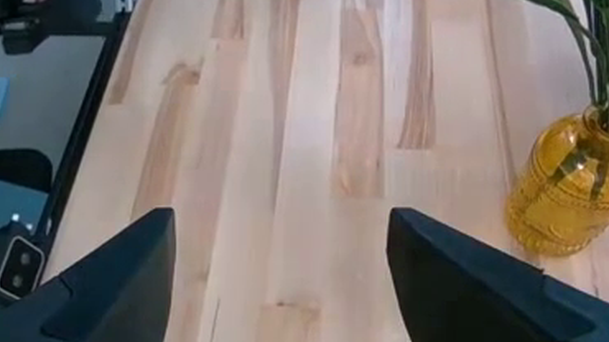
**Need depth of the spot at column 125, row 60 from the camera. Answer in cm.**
54.4 centimeters

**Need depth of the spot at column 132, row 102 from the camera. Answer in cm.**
51.5 centimeters

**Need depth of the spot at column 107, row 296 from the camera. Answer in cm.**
6.7 centimeters

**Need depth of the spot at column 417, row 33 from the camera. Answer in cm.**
52.9 centimeters

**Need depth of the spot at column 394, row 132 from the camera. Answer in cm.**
47.4 centimeters

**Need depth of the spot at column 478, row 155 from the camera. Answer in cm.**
45.8 centimeters

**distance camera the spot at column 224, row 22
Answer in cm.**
55.9 centimeters

